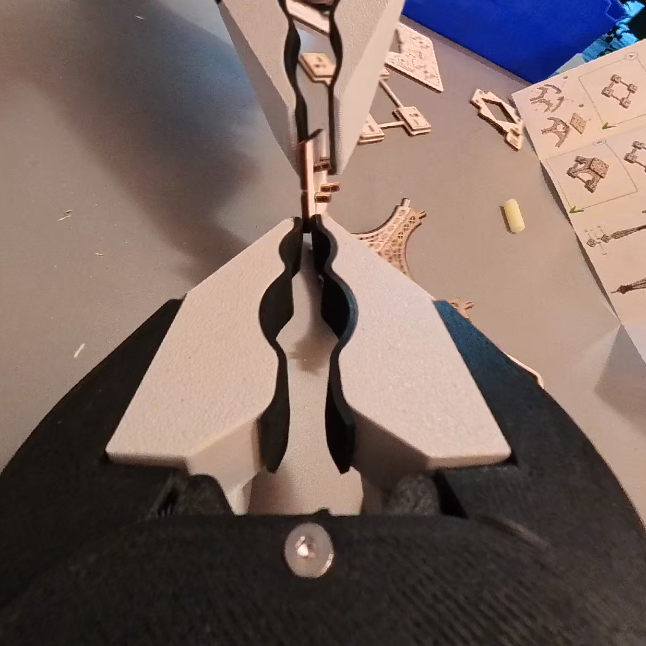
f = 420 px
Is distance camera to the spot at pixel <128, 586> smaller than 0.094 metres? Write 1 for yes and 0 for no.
1

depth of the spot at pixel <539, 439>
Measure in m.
That's 0.07 metres.

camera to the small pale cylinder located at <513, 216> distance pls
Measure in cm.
It's roughly 31 centimetres from the lens.

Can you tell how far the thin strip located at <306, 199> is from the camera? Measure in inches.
It's 6 inches away.

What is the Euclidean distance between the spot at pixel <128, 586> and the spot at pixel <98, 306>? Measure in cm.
approx 12 centimetres

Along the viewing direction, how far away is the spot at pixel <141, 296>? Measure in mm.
Somewhere near 162 millimetres.

